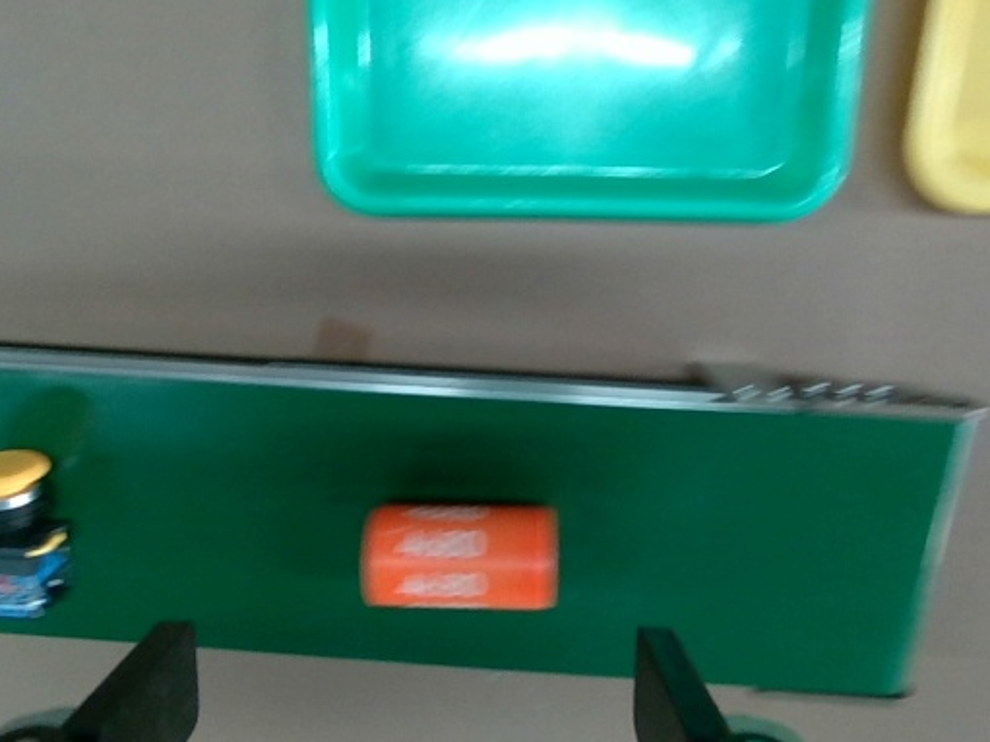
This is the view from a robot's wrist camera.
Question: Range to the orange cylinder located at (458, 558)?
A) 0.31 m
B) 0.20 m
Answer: A

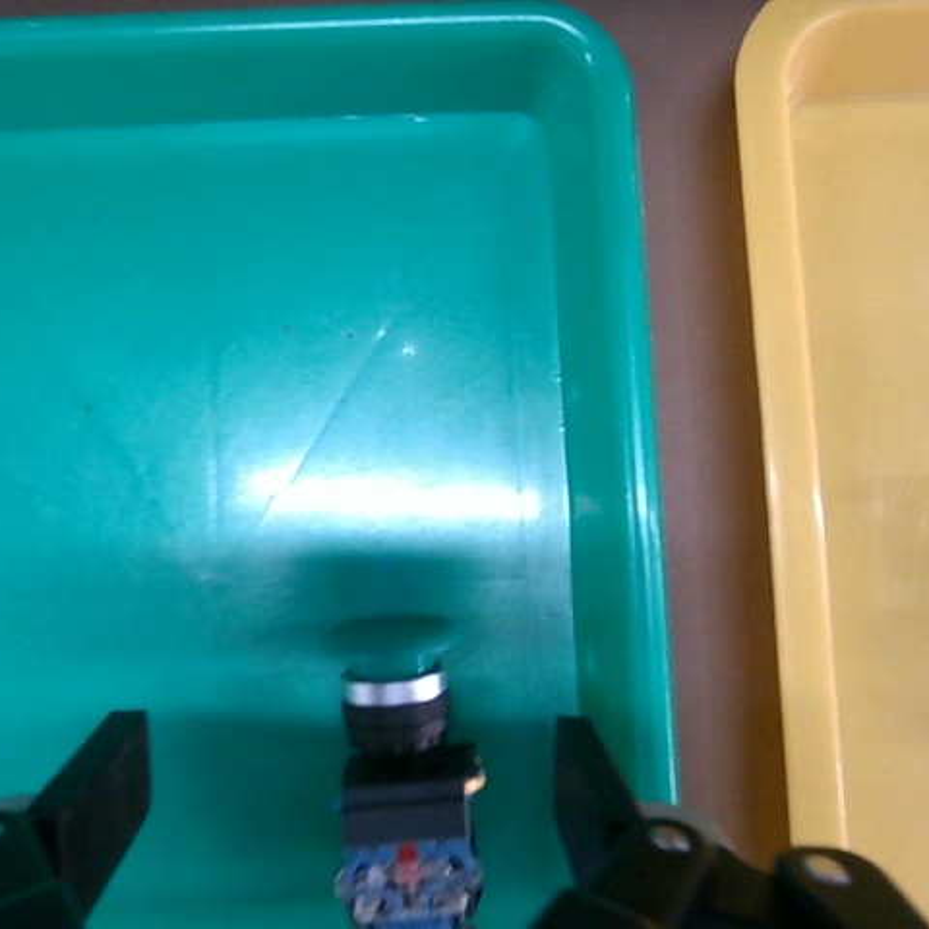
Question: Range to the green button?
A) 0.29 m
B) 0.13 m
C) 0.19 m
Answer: C

